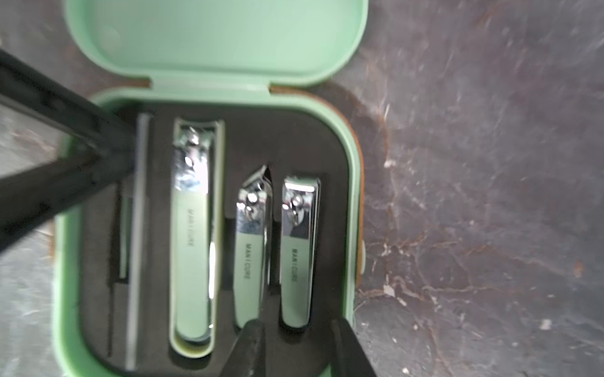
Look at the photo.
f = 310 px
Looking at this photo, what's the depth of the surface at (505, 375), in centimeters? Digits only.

13.3

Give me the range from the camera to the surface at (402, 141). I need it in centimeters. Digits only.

12.7

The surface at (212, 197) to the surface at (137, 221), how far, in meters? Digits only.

0.030

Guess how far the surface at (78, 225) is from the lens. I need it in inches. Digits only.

4.7

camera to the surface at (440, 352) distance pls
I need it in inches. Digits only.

5.2

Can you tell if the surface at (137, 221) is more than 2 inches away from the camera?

yep

